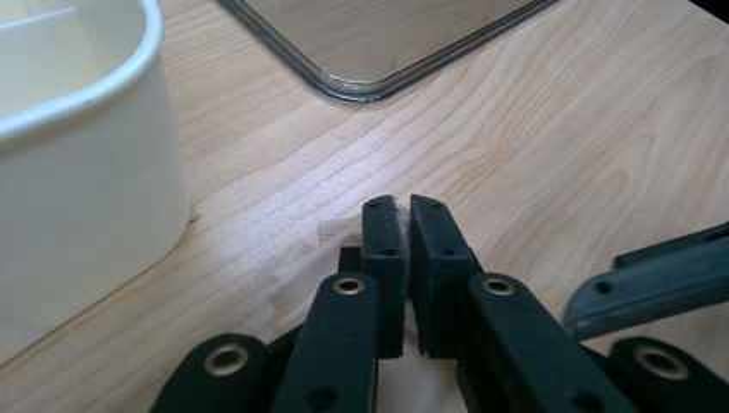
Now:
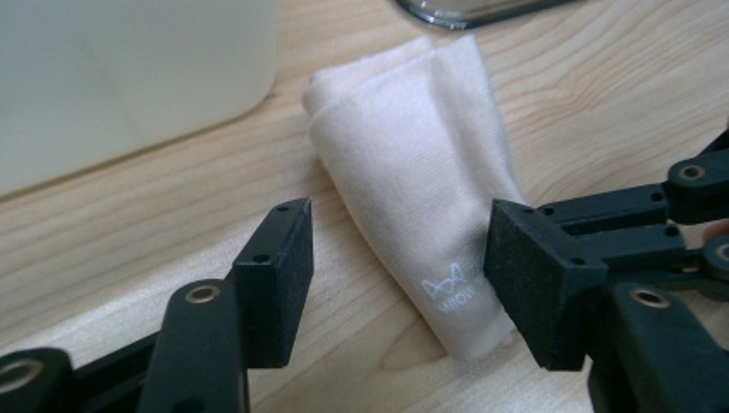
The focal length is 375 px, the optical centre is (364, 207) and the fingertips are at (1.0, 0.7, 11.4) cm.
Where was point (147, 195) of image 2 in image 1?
[64, 387]
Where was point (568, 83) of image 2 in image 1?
[483, 138]
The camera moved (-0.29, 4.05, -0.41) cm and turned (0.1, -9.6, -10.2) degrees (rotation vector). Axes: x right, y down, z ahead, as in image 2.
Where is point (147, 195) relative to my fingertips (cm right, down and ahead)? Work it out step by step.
Match in image 1: (64, 387)
Lens distortion: small
Without the rotation = (64, 387) rotated by (-0.1, 9.6, 10.2) degrees = (132, 323)
Shift in y = 323 - 195 = 128 px
Pixels from centre = 323 - 207 = 116 px
Depth = (focal length * move down - pixels from centre * move ahead) / shift = (375 * 4.05 - 116 * (-0.41)) / 128 = (1518.75 - (-47.56)) / 128 = 1566.31 / 128 = 12.2 cm
Right of the camera = (x - centre x) * depth / focal length = (147 - 364) * 12.2 / 375 = -7.1 cm
Down from the camera = (y - centre y) * depth / focal length = (195 - 207) * 12.2 / 375 = -0.4 cm
From the fingertips = (right, down, depth) - fingertips = (-7.1, -0.4, 12.2) - (1.0, 0.7, 11.4) = (-8.1, -1.1, 0.8) cm
Between the fingers? no
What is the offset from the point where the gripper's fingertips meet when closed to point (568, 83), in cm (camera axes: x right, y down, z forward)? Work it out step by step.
Match in image 1: (483, 138)
Lens distortion: small
Without the rotation = (483, 138) rotated by (-0.1, 9.6, 10.2) degrees = (568, 163)
Shift in y = 163 - 83 = 80 px
Pixels from centre = 163 - 207 = -44 px
Depth = (focal length * move down - pixels from centre * move ahead) / shift = (375 * 4.05 - (-44) * (-0.41)) / 80 = (1518.75 - 18.04) / 80 = 1500.71 / 80 = 18.8 cm
Right of the camera = (x - centre x) * depth / focal length = (568 - 364) * 18.8 / 375 = 10.2 cm
Down from the camera = (y - centre y) * depth / focal length = (83 - 207) * 18.8 / 375 = -6.2 cm
From the fingertips = (right, down, depth) - fingertips = (10.2, -6.2, 18.8) - (1.0, 0.7, 11.4) = (9.2, -6.9, 7.4) cm
Between the fingers? no
